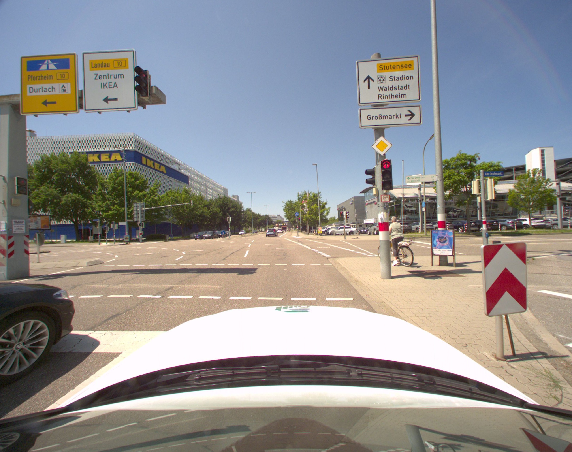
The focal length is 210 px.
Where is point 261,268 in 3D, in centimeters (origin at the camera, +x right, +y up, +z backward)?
(-102, -156, -770)

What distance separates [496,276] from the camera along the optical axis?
590 centimetres

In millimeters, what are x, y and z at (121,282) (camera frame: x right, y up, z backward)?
(-4754, -1614, -6054)

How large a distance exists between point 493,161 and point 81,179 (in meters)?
73.2

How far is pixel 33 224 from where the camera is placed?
38.1 meters

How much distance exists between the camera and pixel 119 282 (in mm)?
6034

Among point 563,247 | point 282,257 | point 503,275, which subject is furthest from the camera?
point 563,247

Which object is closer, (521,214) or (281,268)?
(281,268)

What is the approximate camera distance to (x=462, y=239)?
56.8 ft

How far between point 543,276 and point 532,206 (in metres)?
27.7

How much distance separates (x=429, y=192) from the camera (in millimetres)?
41324

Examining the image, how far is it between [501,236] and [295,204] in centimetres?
5074

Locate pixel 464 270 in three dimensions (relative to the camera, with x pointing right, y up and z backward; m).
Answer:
(5.42, -1.41, -6.65)

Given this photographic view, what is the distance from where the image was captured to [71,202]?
1634 inches

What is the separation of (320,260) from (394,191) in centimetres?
4221

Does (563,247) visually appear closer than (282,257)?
No

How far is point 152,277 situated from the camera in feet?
21.4

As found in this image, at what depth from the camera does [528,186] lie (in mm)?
24303

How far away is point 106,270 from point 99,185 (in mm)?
48070

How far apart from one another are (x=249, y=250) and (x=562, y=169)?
125m

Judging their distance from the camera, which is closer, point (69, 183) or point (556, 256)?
point (556, 256)

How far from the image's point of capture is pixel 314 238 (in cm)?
2557

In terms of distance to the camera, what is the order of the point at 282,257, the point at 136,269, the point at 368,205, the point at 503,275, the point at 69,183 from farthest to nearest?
the point at 368,205 → the point at 69,183 → the point at 282,257 → the point at 136,269 → the point at 503,275
